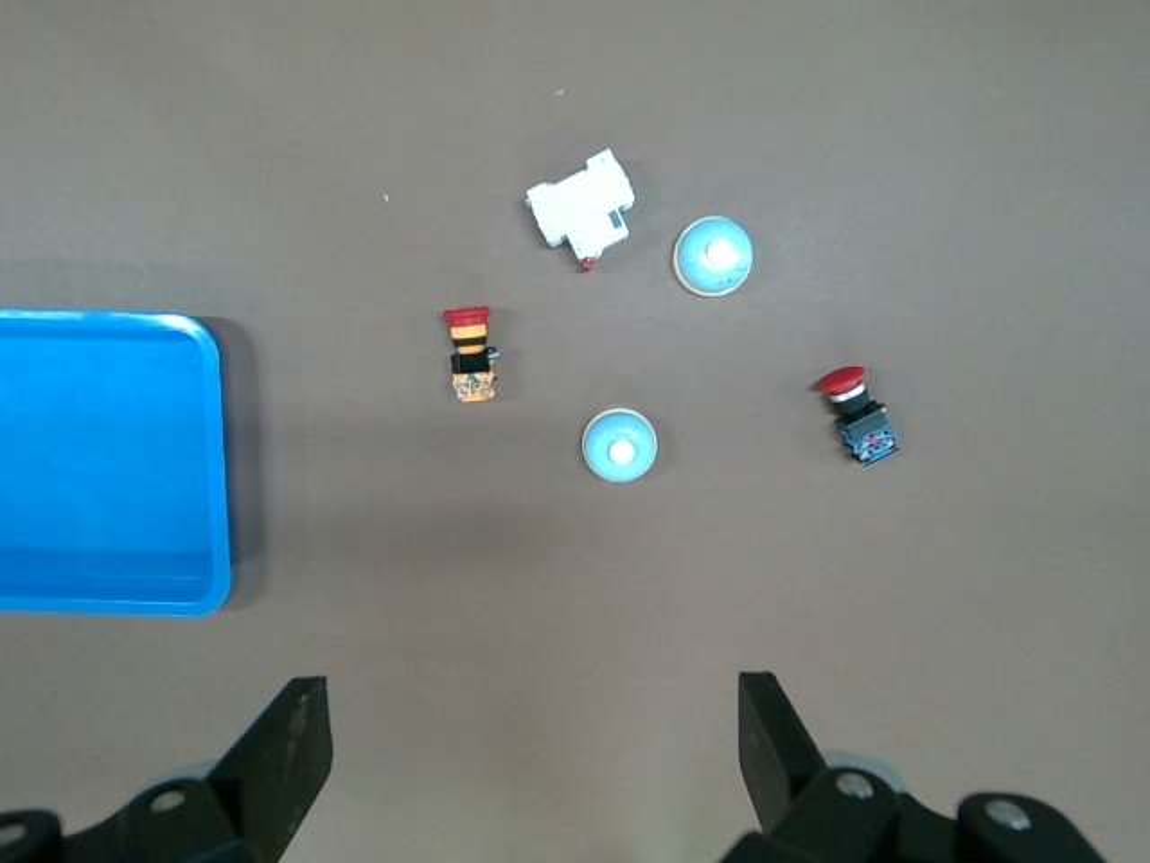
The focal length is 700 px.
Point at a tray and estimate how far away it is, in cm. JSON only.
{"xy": [114, 477], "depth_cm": 61.6}
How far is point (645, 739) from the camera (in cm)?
64.9
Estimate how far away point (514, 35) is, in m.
0.556
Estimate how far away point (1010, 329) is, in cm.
58.4
